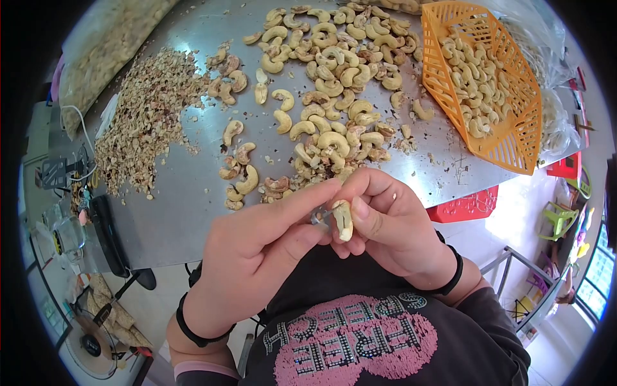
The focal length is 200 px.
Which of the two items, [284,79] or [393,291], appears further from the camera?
[393,291]

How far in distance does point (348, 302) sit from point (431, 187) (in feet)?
0.564

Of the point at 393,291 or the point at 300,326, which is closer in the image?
the point at 300,326

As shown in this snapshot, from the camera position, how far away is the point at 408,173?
0.205 m

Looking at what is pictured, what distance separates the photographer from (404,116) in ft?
0.617

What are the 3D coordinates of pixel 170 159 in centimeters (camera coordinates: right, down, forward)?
(-18.5, -5.5, 18.8)

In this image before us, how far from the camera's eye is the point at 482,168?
0.679 feet

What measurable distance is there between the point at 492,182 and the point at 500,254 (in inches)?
57.95

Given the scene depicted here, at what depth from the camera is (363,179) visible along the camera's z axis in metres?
0.139

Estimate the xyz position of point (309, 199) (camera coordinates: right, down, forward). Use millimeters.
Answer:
(-6, -3, 114)

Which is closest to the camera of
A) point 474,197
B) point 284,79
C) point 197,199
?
point 284,79

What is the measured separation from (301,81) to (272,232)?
158mm

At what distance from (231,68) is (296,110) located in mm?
90

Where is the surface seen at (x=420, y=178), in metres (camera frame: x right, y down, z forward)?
(0.116, -0.030, 0.207)

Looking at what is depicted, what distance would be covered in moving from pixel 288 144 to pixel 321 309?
0.189 m

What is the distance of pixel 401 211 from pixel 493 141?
216 millimetres

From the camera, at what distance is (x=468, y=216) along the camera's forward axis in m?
0.468

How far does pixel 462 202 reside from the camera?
0.450m

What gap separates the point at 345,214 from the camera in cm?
12.2

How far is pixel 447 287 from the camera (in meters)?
0.177

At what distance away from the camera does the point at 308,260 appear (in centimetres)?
26.4

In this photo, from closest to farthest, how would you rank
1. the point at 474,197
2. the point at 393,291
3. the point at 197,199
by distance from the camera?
the point at 197,199, the point at 393,291, the point at 474,197

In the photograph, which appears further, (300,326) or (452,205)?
(452,205)
